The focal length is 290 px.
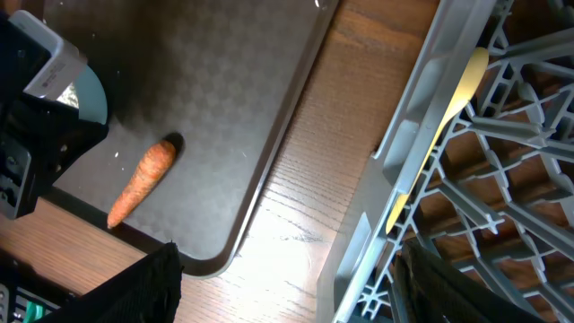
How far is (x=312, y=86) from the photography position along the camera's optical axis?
0.26 meters

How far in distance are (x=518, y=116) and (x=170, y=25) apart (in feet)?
1.00

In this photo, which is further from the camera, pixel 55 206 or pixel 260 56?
pixel 55 206

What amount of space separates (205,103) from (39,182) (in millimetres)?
143

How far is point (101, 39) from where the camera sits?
0.960 feet

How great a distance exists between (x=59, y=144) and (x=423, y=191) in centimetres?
28.6

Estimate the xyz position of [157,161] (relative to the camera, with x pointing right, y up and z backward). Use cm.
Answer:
(-12.1, -0.2, -27.7)

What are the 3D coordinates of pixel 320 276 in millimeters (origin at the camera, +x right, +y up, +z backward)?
(36, -117, -291)

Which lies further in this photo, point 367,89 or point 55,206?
point 55,206

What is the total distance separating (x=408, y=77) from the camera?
244 mm

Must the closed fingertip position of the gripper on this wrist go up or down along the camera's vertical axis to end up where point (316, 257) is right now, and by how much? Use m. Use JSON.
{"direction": "down", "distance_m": 0.063}

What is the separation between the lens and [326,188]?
0.28m

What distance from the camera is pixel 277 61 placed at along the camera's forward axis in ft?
0.86

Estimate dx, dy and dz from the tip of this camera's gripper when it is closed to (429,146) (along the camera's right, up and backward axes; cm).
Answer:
(7.8, 4.2, -6.1)

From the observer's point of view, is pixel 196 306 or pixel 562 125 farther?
pixel 196 306

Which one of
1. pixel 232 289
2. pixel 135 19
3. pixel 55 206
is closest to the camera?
pixel 135 19

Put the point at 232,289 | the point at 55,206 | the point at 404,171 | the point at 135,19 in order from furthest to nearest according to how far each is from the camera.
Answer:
the point at 55,206 > the point at 232,289 > the point at 135,19 > the point at 404,171

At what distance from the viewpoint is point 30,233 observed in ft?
1.22

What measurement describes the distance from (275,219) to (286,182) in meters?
0.04

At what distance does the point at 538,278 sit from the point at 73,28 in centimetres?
49.0

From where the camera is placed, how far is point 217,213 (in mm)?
303

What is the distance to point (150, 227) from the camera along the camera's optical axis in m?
0.33

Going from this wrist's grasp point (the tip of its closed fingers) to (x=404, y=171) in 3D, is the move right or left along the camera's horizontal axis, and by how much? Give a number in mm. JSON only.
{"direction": "right", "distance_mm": 67}

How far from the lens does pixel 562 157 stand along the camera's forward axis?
19.6cm

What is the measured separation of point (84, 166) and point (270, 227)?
0.734 feet

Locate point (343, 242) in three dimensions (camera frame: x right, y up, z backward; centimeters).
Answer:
(4.9, -6.9, -24.4)

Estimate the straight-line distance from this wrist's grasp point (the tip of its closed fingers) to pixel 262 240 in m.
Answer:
0.21
